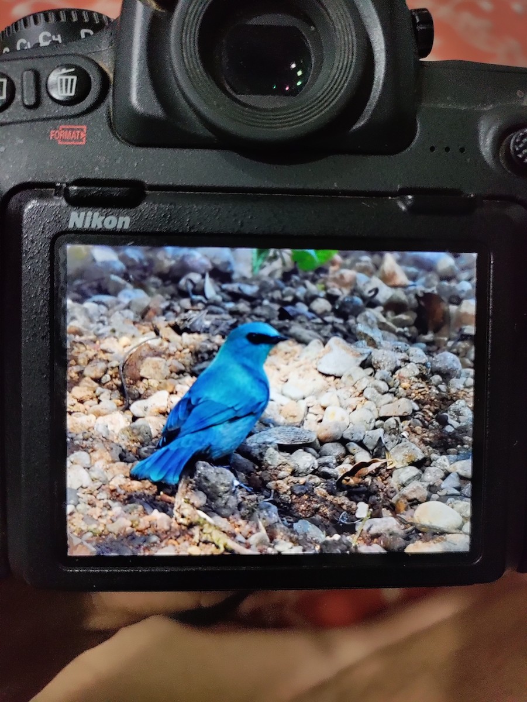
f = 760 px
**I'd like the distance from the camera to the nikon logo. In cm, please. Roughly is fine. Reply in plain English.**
Seen from the camera, the nikon logo lies at a depth of 11 cm.

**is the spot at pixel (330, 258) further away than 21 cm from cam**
no

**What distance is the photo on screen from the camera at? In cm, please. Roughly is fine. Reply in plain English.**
Relative to the camera, the photo on screen sits at a depth of 12 cm.

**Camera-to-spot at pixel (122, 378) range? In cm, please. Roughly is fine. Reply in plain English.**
The spot at pixel (122, 378) lies at roughly 12 cm from the camera.

